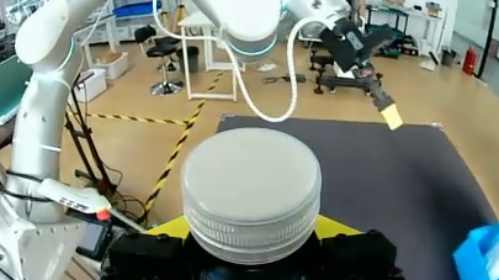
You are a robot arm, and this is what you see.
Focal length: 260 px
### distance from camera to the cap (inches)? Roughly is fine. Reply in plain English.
By my estimate, the cap is 3 inches from the camera.

